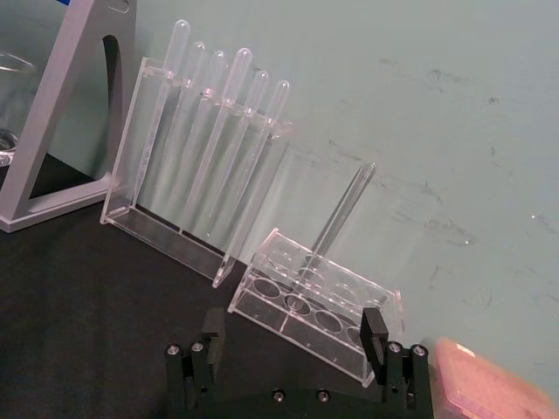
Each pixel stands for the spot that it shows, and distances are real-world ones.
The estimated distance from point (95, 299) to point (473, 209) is 36.5 centimetres.
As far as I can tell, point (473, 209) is 34.5 centimetres from the camera.
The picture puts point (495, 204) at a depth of 33.8 centimetres.
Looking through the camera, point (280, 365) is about 31.0 centimetres away.
